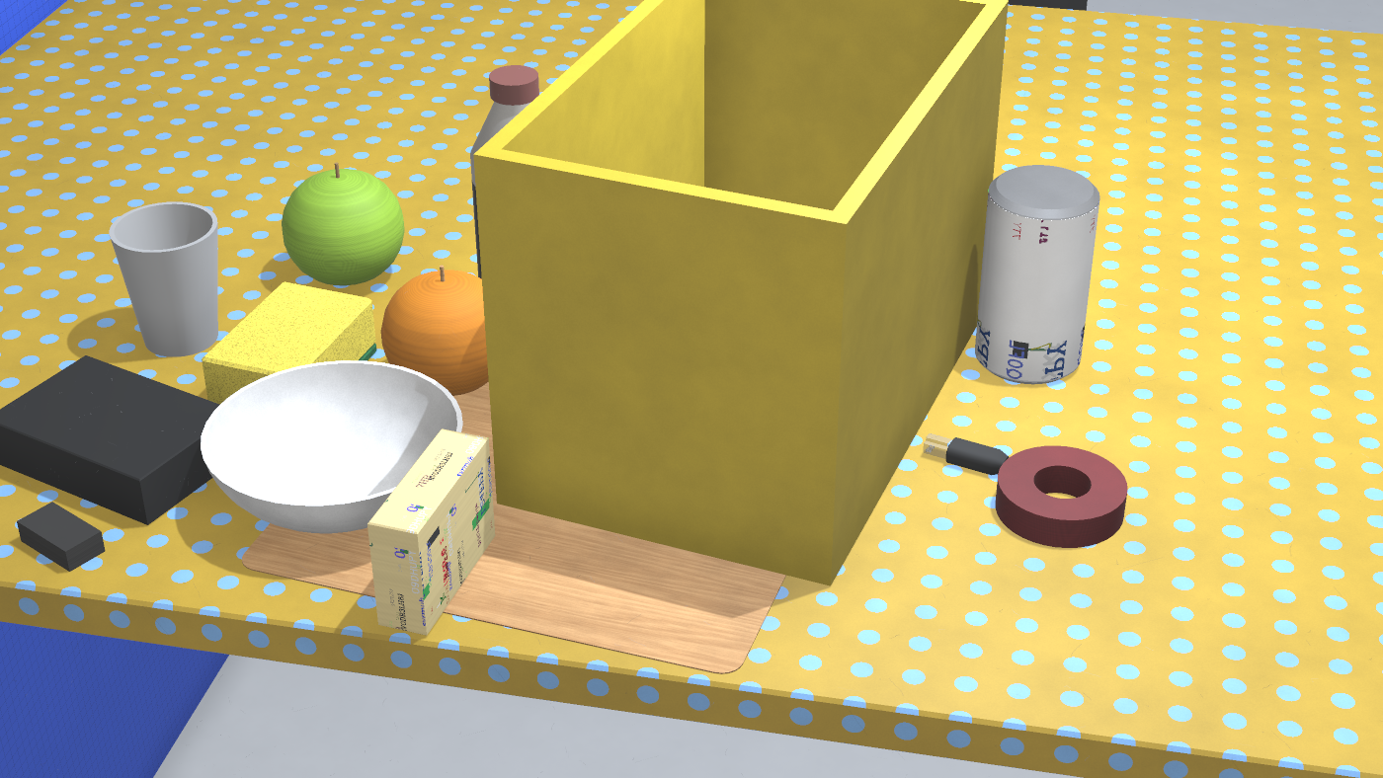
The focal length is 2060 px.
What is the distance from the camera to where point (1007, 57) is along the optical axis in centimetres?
168.7

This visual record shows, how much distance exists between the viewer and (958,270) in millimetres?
1241

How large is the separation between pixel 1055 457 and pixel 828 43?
0.295m

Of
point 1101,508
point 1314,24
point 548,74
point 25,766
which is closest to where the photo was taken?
point 1101,508

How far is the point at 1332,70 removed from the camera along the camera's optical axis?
5.458 feet

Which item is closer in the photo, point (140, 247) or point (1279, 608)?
point (1279, 608)

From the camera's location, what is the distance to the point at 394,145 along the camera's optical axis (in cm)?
155.3

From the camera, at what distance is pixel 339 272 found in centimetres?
134.2

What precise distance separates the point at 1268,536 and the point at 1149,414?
0.427ft

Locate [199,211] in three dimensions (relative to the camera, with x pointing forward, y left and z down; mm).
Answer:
(1297, 311, -112)

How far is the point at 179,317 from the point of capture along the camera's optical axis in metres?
1.282

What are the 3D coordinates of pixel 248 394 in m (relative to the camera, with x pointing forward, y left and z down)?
(1.186, 0.256, 0.003)

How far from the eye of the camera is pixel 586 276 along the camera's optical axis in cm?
105.9

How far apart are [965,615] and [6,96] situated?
0.946 m

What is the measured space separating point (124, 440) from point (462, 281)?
21.8cm

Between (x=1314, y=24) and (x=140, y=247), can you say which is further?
(x=1314, y=24)

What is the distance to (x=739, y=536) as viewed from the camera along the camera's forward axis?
1.109 m
